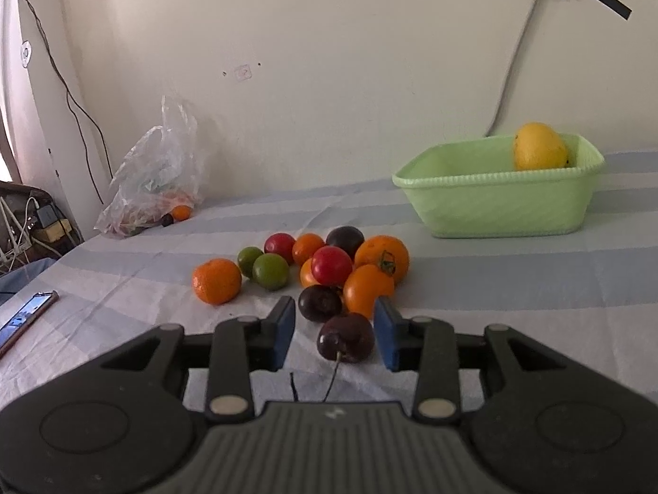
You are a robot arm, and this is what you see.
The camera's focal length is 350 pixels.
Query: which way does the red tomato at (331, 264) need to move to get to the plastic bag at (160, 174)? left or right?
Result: left
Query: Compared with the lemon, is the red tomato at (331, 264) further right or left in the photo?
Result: left
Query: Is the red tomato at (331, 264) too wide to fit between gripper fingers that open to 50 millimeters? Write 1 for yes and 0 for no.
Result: 0
